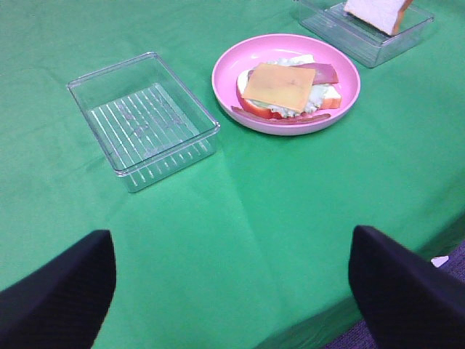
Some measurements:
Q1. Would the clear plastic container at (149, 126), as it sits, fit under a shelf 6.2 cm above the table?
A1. yes

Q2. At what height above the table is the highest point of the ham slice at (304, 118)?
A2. 2.4 cm

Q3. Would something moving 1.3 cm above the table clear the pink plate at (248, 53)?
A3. no

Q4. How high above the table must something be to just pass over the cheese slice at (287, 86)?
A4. 3.5 cm

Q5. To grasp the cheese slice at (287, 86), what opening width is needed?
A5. 8.7 cm

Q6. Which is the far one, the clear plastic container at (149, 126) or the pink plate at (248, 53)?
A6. the pink plate

